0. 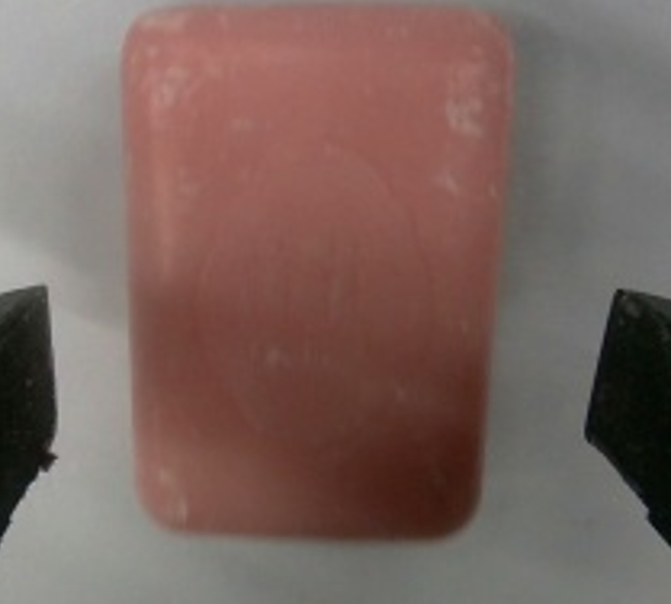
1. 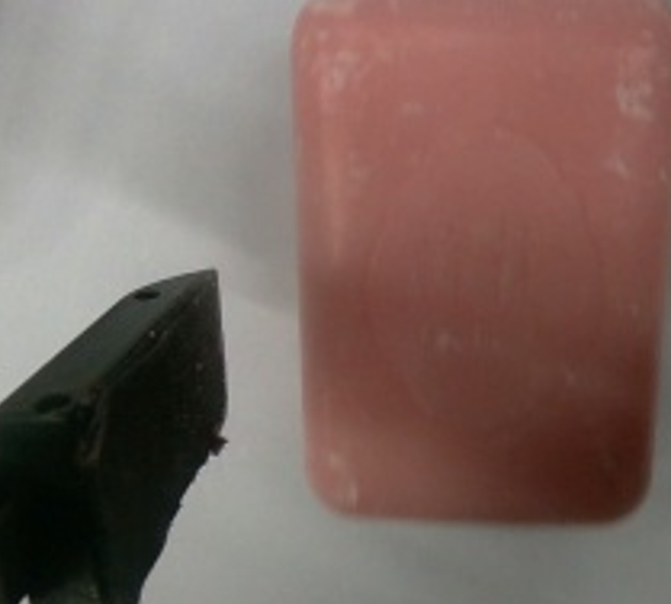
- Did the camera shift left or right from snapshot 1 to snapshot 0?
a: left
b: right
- b
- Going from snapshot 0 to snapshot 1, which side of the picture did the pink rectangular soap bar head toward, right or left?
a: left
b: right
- b
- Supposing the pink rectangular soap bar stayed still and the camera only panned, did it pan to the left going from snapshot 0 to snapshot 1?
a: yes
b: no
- a
